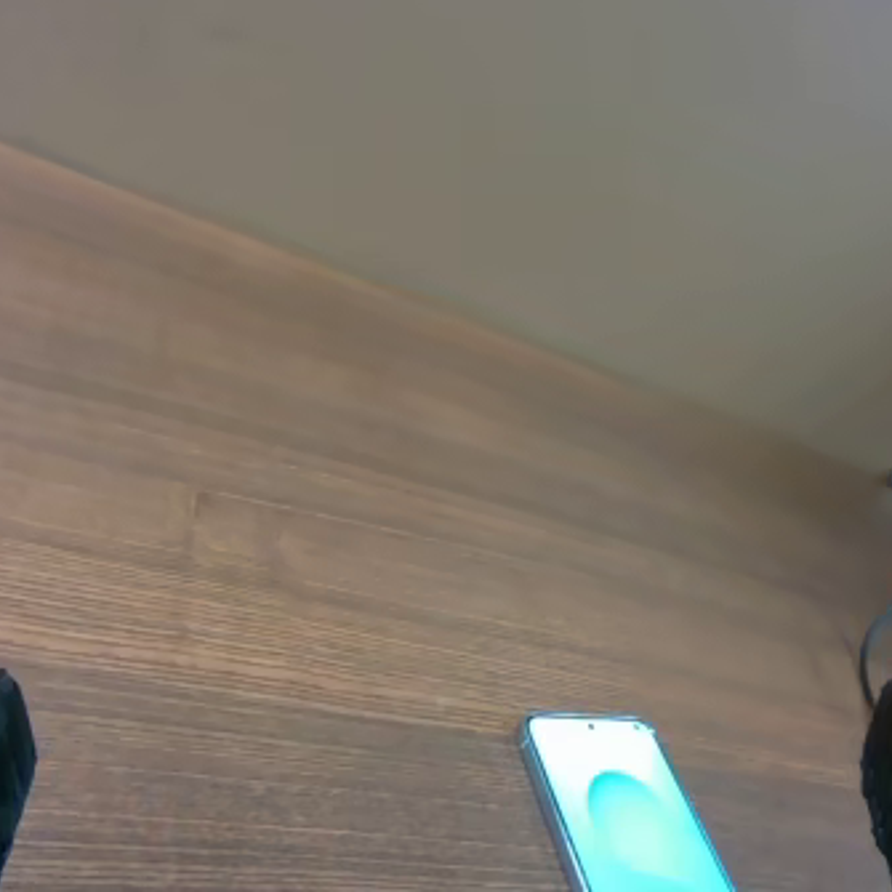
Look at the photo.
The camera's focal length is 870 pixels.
How much higher or lower than the tool line is the phone, as seen by the wrist camera?
=> 0.215 m down
Is the phone to your left, gripper-wise?
=> No
What forward advance puts the fingertips level with the phone?
=> 0.147 m
